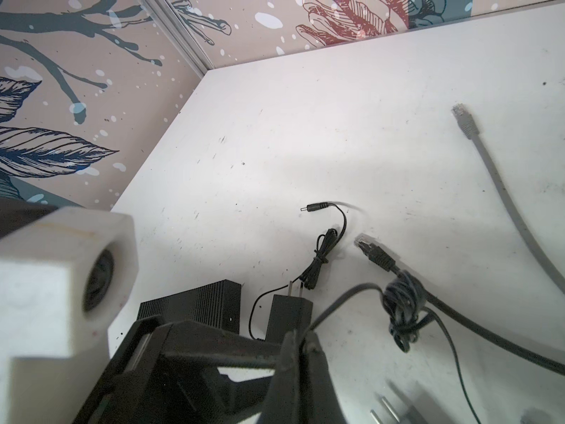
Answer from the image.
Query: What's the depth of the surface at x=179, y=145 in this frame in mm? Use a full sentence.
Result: The picture puts the surface at x=179, y=145 at a depth of 545 mm.
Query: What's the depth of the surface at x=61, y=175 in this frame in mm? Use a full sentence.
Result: The picture puts the surface at x=61, y=175 at a depth of 544 mm.
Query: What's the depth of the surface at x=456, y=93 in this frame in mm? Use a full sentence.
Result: The picture puts the surface at x=456, y=93 at a depth of 265 mm.
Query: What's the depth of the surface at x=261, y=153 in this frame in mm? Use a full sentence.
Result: The picture puts the surface at x=261, y=153 at a depth of 391 mm.
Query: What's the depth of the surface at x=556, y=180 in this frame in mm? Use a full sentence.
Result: The picture puts the surface at x=556, y=180 at a depth of 183 mm.
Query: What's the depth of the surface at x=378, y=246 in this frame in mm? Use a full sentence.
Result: The picture puts the surface at x=378, y=246 at a depth of 234 mm.
